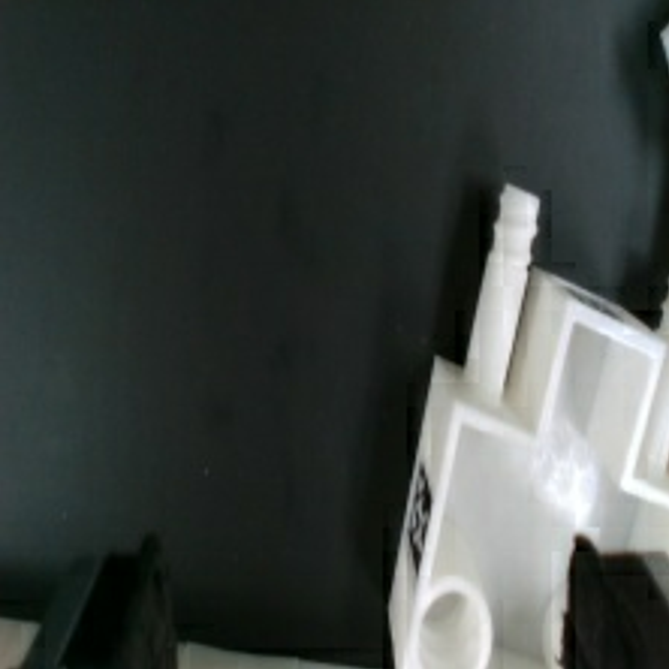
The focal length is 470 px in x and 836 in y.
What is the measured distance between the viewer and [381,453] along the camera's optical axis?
205 millimetres

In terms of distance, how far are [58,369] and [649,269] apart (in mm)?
242

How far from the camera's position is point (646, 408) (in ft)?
0.569

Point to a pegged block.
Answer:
(540, 450)

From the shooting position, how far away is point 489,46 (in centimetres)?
17.8

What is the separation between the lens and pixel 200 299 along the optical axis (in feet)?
0.629

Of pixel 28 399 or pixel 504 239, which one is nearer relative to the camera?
pixel 504 239

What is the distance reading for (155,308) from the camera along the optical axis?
0.629ft

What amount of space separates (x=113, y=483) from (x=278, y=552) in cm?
7.2

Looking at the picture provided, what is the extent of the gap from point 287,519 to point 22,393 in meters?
0.112

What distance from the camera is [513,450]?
20.4cm

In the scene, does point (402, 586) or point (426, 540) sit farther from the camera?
point (402, 586)

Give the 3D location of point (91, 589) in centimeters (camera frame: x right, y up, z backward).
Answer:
(-3.7, -2.2, -7.4)

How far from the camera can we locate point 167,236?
187 millimetres

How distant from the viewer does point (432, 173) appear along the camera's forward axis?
0.185 meters

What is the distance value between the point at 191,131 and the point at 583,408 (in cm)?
17.2

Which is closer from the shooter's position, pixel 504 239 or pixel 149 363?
pixel 504 239

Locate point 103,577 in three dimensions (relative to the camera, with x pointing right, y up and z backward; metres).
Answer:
(-0.036, -0.021, -0.075)
